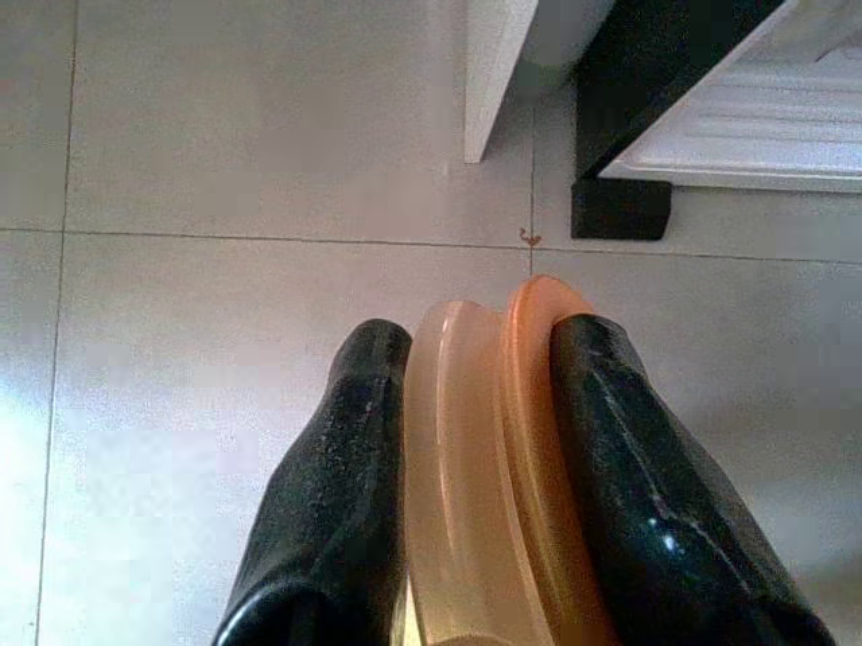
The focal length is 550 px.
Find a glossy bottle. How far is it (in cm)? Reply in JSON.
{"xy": [656, 544], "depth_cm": 5.6}
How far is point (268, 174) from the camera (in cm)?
69.9
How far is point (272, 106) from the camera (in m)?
0.71
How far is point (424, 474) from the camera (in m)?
0.08
